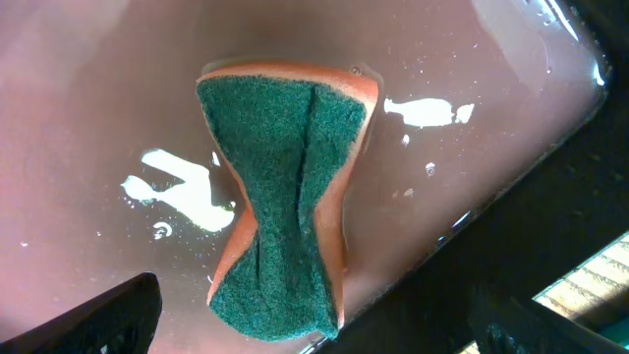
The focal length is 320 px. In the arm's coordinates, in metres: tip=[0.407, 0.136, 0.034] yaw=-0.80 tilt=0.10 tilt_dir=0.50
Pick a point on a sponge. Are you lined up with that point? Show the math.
Sponge: at (280, 197)
Spot straight below the gripper: (312, 267)
Offset right in the image: about -0.009 m
Offset up in the image: about 0.025 m
Image right, in the arm's axes = (cos(yaw), sin(yaw)) = (cos(-0.80), sin(-0.80)) = (0.697, -0.717)
Image up, in the arm's axes = (-sin(yaw), cos(yaw)) = (0.717, 0.697)
Move = offset right * image right + offset up * image up = -0.009 * (0.697, -0.717) + 0.025 * (0.717, 0.697) = (0.012, 0.024) m
Target = tip + move = (0.407, 0.136) + (0.012, 0.024) = (0.419, 0.160) m
Length of the move = sqrt(0.012^2 + 0.024^2) = 0.027 m
Lined up (within 0.02 m)? 0.027 >= 0.02, so no
